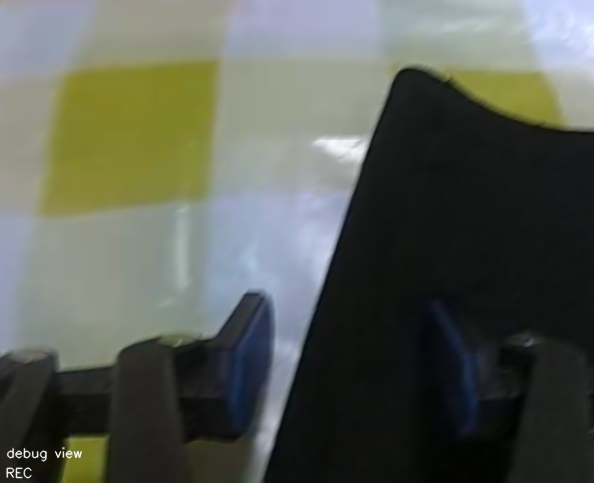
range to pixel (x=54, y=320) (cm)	19.1
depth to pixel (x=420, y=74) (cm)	22.3
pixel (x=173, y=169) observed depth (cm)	21.4
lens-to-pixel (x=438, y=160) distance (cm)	18.3
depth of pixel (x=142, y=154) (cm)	21.8
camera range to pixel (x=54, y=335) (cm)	18.9
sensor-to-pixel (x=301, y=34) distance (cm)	24.4
